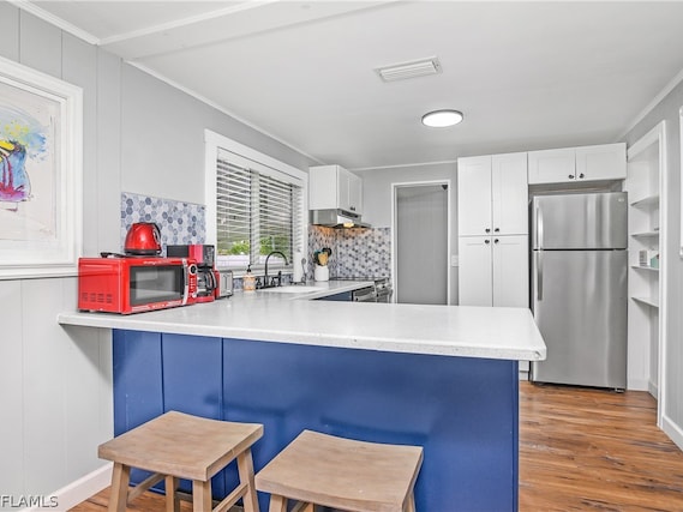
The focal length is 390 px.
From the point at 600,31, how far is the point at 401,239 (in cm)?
321

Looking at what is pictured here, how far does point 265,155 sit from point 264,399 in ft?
7.65

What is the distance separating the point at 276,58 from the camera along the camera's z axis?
2.15 metres

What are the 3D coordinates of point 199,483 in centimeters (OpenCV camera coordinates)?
(-45, 72, 125)

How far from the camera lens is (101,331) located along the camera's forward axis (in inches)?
80.3

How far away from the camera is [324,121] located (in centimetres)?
315

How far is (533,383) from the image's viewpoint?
3555 mm

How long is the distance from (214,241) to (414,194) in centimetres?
280

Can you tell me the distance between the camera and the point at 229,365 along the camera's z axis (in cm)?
173

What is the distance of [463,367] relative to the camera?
1.35 metres

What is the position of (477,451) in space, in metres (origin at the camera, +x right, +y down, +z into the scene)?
(0.47, 0.68, 1.33)

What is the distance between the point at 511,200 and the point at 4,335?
3.77 meters

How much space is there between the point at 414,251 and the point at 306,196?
1.55 m

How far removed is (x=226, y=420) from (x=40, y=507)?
89 cm

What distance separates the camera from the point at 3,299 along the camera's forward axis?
165 centimetres

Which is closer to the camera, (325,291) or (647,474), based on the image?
(647,474)

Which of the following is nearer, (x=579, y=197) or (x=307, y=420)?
(x=307, y=420)

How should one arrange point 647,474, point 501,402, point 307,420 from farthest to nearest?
point 647,474 → point 307,420 → point 501,402

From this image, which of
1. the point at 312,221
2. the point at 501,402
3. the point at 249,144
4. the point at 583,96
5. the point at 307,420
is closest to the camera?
the point at 501,402

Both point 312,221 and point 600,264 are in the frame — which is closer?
point 600,264

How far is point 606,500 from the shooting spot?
5.96 feet

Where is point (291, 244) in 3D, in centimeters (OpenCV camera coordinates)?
(-51, -12, 400)

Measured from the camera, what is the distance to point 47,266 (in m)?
1.78
